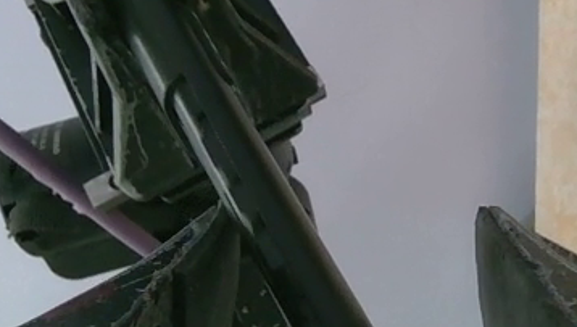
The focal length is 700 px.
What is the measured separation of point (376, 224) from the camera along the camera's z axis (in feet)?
2.601

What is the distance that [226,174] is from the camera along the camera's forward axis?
4.74 inches

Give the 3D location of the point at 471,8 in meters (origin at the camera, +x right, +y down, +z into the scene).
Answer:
(0.209, -0.176, 0.767)

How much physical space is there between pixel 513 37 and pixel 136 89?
27.38 inches

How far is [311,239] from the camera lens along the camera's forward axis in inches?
4.46

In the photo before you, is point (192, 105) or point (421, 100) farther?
point (421, 100)

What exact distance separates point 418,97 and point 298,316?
0.688 meters

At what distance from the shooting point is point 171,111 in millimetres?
136

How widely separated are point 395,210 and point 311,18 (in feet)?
0.773

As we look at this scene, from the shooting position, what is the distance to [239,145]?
0.396 ft

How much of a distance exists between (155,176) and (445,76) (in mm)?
623

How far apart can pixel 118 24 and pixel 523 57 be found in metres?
0.716

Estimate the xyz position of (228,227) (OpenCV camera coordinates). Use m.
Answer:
(-0.011, 0.012, 0.131)

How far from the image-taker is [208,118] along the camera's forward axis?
4.91 inches

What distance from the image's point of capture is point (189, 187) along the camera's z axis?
0.725 ft

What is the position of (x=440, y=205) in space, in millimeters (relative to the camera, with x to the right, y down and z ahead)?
(178, 48, 800)

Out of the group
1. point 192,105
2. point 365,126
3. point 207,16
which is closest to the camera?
point 192,105

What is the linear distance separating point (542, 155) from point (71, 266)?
552 millimetres

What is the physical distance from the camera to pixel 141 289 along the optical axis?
0.101 metres

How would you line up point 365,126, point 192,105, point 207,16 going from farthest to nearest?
point 365,126, point 207,16, point 192,105

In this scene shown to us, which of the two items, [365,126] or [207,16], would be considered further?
[365,126]

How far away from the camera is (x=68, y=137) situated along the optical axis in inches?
11.85
